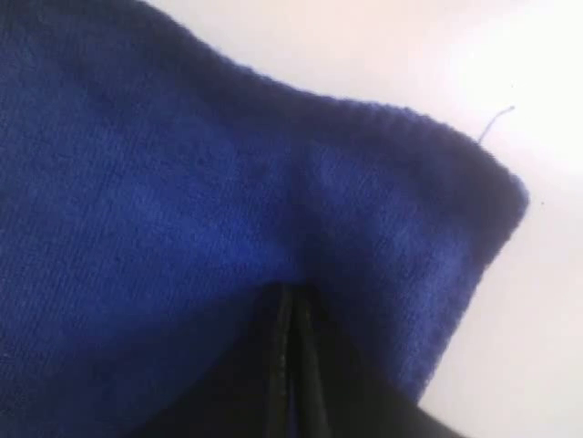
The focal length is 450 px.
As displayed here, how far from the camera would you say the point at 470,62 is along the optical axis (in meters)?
0.119

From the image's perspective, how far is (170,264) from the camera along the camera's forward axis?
0.107 meters

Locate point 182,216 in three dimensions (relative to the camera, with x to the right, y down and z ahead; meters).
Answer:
(-0.026, 0.004, 0.107)

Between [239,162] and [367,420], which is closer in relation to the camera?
[367,420]

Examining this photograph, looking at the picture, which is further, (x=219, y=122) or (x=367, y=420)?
(x=219, y=122)

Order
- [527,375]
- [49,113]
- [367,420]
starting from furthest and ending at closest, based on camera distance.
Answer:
1. [527,375]
2. [49,113]
3. [367,420]

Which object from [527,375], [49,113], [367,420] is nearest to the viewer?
[367,420]

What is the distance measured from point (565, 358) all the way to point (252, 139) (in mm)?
113

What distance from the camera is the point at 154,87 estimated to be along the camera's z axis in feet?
0.347

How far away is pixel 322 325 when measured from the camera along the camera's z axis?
0.306ft

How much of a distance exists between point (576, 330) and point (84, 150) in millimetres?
145

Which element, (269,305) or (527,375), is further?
(527,375)

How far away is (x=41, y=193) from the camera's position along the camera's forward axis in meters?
0.100

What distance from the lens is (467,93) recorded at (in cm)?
12.0

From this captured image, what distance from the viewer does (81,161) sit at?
0.101 m

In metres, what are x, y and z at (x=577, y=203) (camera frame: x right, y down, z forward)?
(0.083, 0.001, 0.130)

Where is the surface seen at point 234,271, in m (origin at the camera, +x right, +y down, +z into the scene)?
(-0.014, 0.017, 0.111)

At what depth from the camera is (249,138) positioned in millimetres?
111

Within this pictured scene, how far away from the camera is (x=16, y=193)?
0.324 ft

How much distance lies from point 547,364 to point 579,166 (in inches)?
2.31

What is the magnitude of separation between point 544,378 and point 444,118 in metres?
0.083
